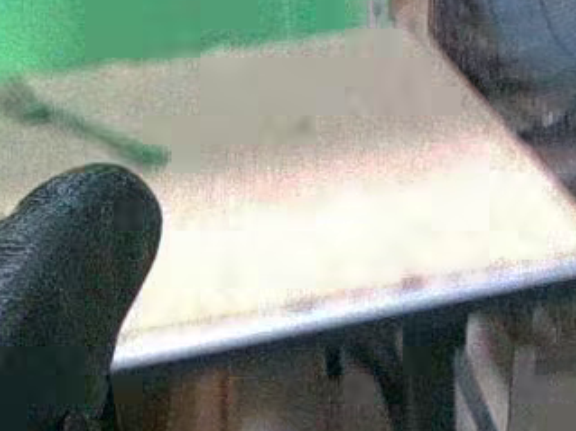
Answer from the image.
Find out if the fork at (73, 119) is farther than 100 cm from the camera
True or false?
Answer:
False
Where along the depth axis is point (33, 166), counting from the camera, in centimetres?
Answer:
It's 49.3 cm away.
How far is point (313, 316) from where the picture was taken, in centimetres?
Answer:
About 35.1 cm from the camera.
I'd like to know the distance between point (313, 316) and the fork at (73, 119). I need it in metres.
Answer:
It's about 0.285 m.
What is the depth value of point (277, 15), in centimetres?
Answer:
I'd say 61.7 cm.
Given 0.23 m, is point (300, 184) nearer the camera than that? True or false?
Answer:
False
